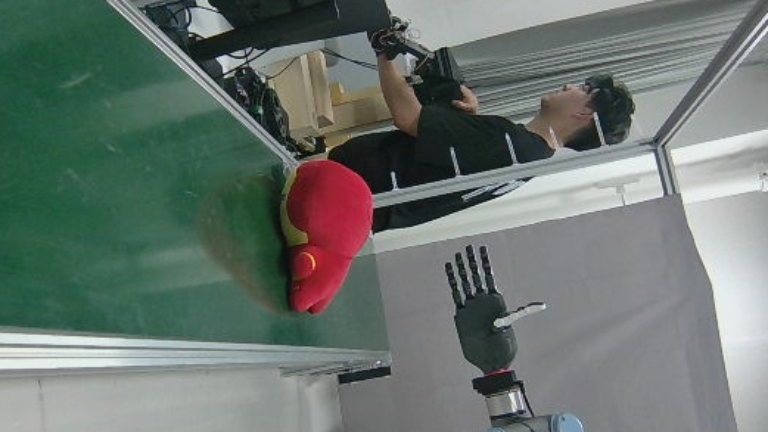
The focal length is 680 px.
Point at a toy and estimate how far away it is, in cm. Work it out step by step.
Position in the image: (325, 199)
Endpoints: (326, 161), (326, 307)
Span in pixels = 307 - 161 = 146 px
Real span ~ 18.9 cm
Depth = focal length * real span / span in pixels = 680 * 18.9 / 146 = 88.0 cm
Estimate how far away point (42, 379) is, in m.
0.659
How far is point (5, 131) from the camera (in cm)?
35.4
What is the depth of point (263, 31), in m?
1.263
